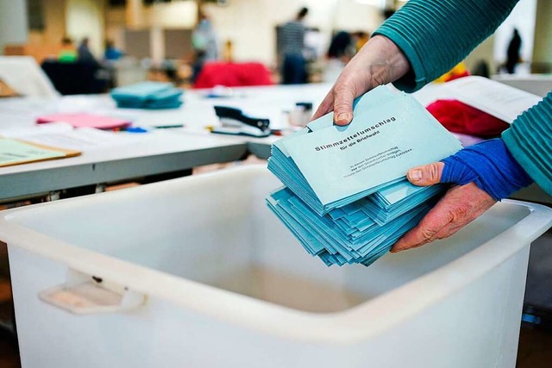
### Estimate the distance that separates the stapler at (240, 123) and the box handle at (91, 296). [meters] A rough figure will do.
1.05 m

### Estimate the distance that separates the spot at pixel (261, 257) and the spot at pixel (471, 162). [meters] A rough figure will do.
0.55 m

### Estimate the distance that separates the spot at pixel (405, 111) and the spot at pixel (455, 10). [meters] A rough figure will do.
0.39 m

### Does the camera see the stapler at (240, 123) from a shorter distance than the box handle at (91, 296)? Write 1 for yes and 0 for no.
0

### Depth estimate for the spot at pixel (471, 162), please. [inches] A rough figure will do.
46 in

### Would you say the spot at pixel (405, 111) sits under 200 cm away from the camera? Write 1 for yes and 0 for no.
1

